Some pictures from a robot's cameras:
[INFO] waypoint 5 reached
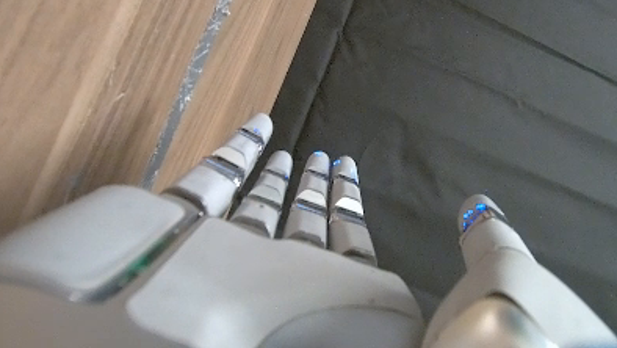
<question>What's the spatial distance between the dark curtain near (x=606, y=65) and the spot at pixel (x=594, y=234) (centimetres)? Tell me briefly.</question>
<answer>Looks like 23.8cm.</answer>
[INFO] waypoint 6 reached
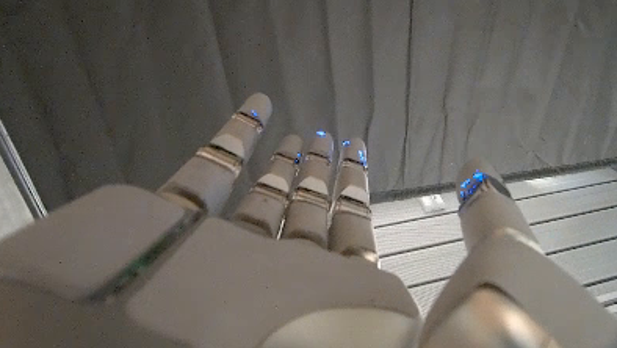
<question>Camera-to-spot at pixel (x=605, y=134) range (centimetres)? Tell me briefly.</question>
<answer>I'd say 84.4cm.</answer>
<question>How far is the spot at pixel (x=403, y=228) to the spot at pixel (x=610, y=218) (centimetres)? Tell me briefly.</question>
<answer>My estimate is 125.5cm.</answer>
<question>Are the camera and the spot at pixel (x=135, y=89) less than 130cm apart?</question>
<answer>yes</answer>
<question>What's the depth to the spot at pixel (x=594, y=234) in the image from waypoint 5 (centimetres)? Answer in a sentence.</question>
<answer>The camera is 46.7cm from the spot at pixel (x=594, y=234) in the image from waypoint 5.</answer>
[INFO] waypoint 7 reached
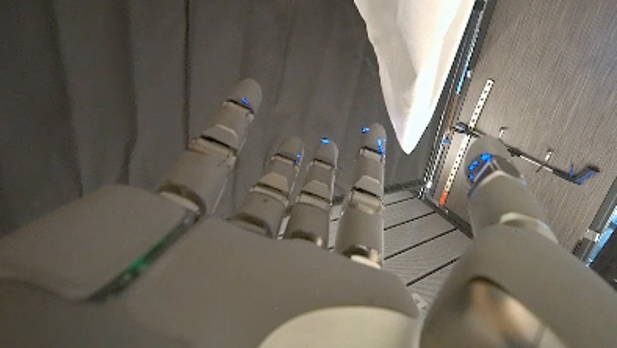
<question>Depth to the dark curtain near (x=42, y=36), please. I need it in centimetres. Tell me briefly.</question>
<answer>The dark curtain near (x=42, y=36) sits about 53.1cm away.</answer>
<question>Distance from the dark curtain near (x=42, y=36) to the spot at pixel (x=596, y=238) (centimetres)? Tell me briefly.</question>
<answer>Estimated: 240.7cm.</answer>
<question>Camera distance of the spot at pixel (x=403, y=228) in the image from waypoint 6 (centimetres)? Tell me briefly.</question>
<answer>It's 183.1cm away.</answer>
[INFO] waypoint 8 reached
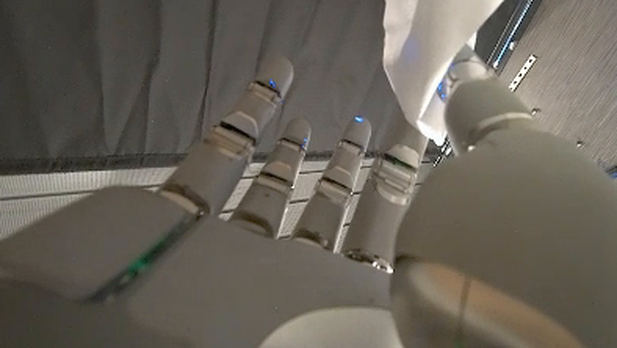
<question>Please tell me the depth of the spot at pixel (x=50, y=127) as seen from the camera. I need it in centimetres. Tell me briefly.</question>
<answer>Roughly 64.5cm from the viewpoint.</answer>
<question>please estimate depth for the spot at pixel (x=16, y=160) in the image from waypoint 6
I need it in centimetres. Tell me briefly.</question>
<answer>I'd say 72.5cm.</answer>
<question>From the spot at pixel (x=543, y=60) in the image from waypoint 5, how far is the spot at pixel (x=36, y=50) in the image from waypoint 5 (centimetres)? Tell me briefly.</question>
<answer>roughly 57.2cm</answer>
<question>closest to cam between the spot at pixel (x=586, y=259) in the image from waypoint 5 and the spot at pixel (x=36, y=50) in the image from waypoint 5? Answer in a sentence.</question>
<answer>I'd say the spot at pixel (x=36, y=50) in the image from waypoint 5.</answer>
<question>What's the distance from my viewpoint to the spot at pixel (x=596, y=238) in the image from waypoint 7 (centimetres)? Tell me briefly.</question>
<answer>I'd say 178.6cm.</answer>
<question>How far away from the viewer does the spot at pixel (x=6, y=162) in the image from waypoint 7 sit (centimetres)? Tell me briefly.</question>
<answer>Approximately 58.1cm.</answer>
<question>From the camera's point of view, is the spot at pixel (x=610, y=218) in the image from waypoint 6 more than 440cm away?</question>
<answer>no</answer>
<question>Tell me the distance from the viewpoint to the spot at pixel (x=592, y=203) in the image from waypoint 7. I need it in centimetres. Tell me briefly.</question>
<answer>Looks like 176.9cm.</answer>
